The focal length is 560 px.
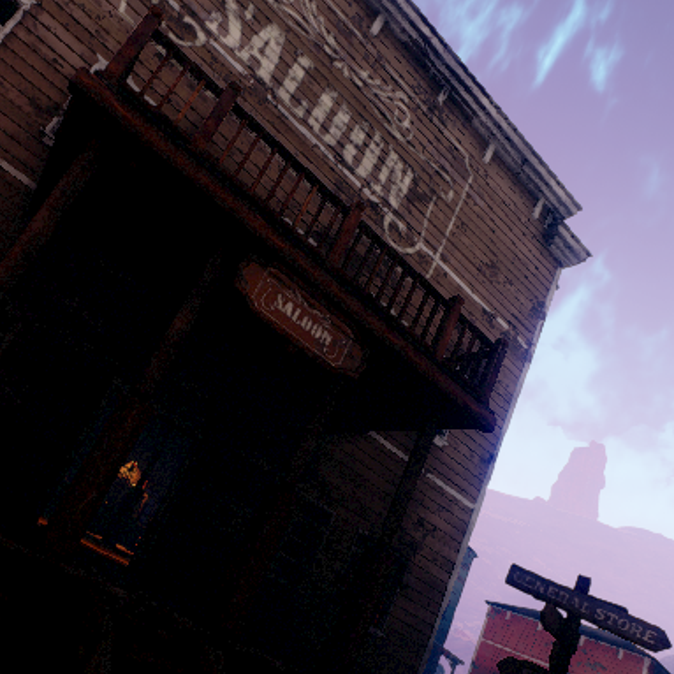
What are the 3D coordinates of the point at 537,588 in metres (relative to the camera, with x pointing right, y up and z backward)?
(2.40, -3.12, -7.02)

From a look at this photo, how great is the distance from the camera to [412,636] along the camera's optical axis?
10.5m

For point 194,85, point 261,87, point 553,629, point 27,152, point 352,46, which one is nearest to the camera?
point 553,629

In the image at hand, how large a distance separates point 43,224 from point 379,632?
8784 millimetres

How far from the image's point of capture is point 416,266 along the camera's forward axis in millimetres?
11961

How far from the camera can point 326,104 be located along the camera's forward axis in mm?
11139

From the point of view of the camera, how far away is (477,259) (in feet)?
43.2

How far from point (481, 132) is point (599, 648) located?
1073 inches

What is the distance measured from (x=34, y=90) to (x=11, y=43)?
66 centimetres

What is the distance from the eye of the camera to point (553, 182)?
14674 mm

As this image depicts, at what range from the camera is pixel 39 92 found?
7883mm

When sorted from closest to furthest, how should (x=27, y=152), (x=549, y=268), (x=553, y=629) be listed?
(x=553, y=629), (x=27, y=152), (x=549, y=268)

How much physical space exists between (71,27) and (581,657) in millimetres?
33715

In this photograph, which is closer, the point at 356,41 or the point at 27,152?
the point at 27,152

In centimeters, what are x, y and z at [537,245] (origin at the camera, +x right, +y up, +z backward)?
(457, 202, -1453)

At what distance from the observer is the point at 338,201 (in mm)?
6772

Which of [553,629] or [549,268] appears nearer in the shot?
[553,629]

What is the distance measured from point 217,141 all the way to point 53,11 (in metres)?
2.90

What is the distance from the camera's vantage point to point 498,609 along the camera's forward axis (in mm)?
32790

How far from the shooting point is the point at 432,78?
1306 cm

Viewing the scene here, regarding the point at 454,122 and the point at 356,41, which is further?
the point at 454,122

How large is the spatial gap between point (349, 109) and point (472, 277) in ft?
14.2

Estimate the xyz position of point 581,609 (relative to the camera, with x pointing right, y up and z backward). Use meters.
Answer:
(2.81, -3.24, -6.77)
